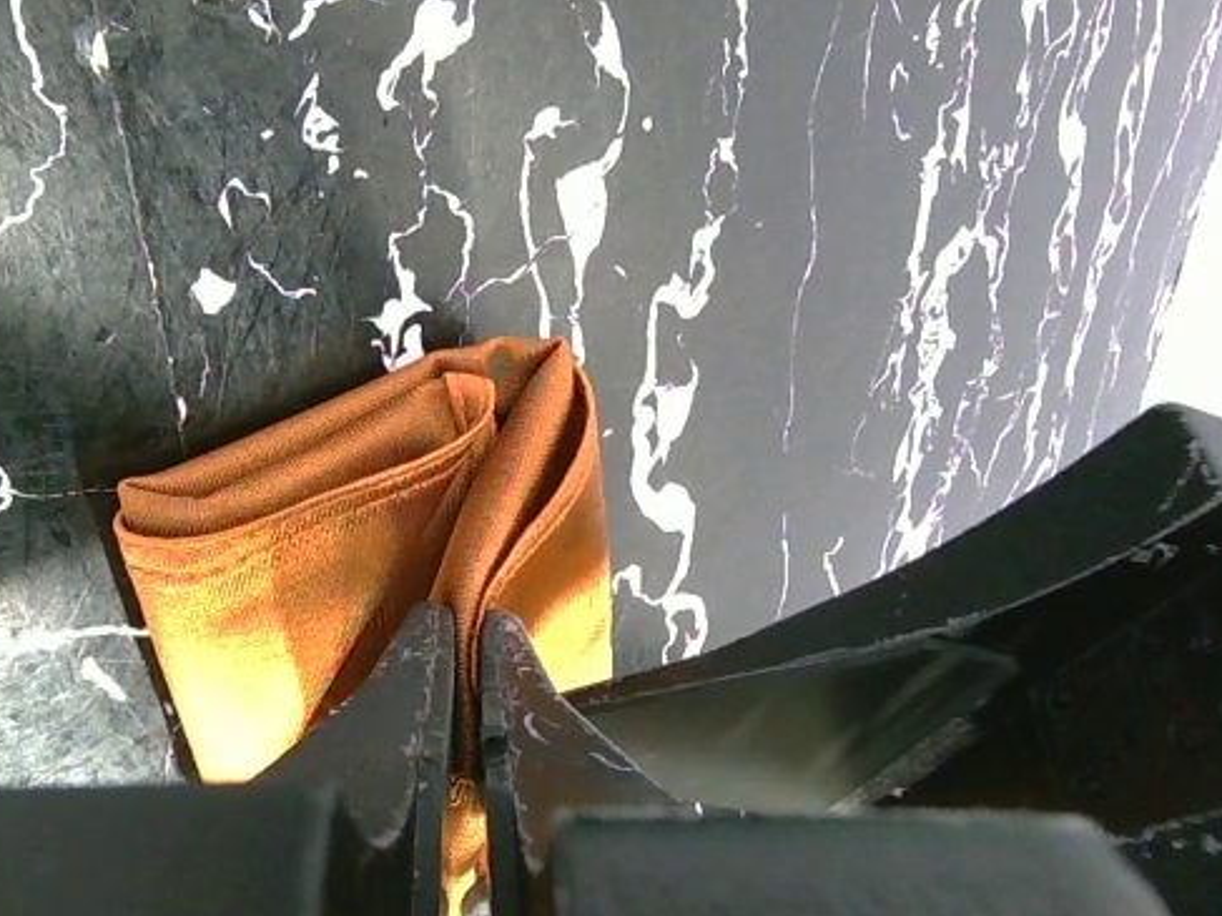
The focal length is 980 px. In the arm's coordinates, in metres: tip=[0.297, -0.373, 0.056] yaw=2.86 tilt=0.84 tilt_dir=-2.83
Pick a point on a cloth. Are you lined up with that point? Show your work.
Cloth: at (442, 483)
Where the gripper would land if lowered vertically: (475, 633)
Gap right in the image ~ 0.009 m, after correcting for the viewing angle (in raw pixels, the point is left of the landing spot)
Gap up in the image ~ 0.017 m
Image right, in the arm's axes = (cos(yaw), sin(yaw)) = (cos(2.86), sin(2.86)) = (-0.961, 0.278)
Image up, in the arm's axes = (-sin(yaw), cos(yaw)) = (-0.278, -0.961)
Move = gap right * image right + gap up * image up = 0.009 * (-0.961, 0.278) + 0.017 * (-0.278, -0.961) = (-0.013, -0.014) m
New position = tip + move = (0.297, -0.373) + (-0.013, -0.014) = (0.284, -0.387) m
Length of the move = sqrt((-0.013)**2 + (-0.014)**2) = 0.019 m
Lined up (within 0.02 m)? 0.019 < 0.02, so yes
